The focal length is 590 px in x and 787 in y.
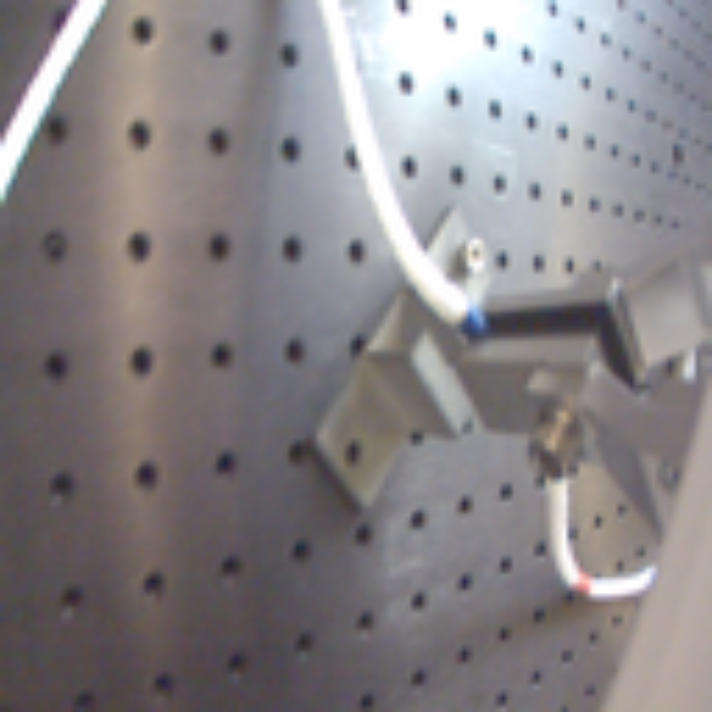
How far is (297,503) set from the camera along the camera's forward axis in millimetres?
193

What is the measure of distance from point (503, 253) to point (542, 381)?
14.7 cm

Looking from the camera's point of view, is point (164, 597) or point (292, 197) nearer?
point (164, 597)

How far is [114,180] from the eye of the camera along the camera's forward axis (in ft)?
0.513

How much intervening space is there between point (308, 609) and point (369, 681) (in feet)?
0.125

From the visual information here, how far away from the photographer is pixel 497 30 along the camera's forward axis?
9.77 inches

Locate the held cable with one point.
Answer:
(392, 208)

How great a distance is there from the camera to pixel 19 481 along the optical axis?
5.58 inches

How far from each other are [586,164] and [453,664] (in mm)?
200

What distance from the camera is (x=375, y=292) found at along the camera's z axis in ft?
0.689

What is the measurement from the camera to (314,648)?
19.7 centimetres

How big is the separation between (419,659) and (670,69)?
33.7 centimetres

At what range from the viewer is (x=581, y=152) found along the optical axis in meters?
0.285

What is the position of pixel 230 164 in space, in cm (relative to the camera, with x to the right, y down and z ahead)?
(-4.1, -4.6, 17.7)

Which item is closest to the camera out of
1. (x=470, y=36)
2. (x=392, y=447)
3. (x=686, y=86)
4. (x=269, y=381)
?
(x=269, y=381)

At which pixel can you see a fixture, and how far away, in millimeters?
[403, 419], 213 millimeters

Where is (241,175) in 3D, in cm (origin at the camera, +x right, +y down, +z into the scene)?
(-3.8, -4.4, 18.0)

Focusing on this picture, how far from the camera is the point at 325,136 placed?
0.646 ft

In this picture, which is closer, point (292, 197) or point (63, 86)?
point (63, 86)
